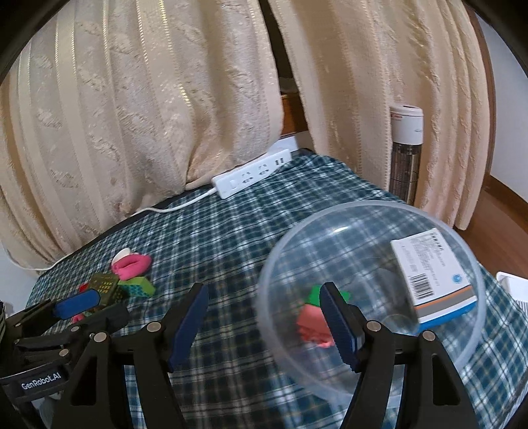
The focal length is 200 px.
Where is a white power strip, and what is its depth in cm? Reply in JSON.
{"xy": [228, 183], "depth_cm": 40.3}
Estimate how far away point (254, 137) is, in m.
0.359
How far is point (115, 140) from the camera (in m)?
0.360
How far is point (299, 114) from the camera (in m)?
0.474
